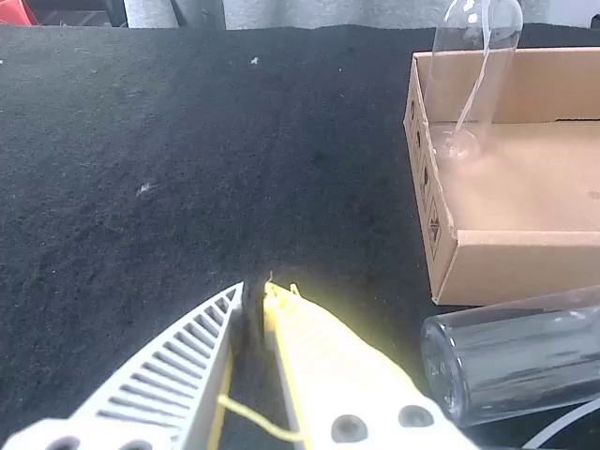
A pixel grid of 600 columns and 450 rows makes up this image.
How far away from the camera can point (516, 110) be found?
11.61 inches

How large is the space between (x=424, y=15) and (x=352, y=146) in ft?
1.193

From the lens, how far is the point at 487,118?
0.889ft

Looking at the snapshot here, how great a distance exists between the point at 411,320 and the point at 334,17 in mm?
487

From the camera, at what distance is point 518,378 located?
165 millimetres

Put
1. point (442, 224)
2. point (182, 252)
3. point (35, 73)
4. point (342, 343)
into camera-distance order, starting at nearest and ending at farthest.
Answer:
point (342, 343) → point (442, 224) → point (182, 252) → point (35, 73)

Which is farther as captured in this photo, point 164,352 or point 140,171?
point 140,171

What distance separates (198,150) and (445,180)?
17.2cm

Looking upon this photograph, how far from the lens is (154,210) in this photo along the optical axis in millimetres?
273

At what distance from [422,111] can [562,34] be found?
0.781 feet

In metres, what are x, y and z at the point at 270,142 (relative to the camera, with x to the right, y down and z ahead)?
(-0.013, -0.056, 0.310)

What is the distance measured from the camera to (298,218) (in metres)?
0.259

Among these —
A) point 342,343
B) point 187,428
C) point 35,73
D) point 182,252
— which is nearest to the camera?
point 187,428

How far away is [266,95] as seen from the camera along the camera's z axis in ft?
1.154

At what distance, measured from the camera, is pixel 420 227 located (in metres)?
0.247

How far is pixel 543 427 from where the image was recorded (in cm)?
16.7

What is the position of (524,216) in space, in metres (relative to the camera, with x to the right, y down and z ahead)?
(0.136, -0.002, 0.247)

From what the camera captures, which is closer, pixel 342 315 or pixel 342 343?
pixel 342 343

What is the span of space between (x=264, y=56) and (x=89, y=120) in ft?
0.535

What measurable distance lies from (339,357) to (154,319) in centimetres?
15.0

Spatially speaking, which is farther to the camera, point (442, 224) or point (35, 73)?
point (35, 73)

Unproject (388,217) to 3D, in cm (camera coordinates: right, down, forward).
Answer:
(5.9, -0.1, 25.4)

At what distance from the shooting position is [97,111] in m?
0.354
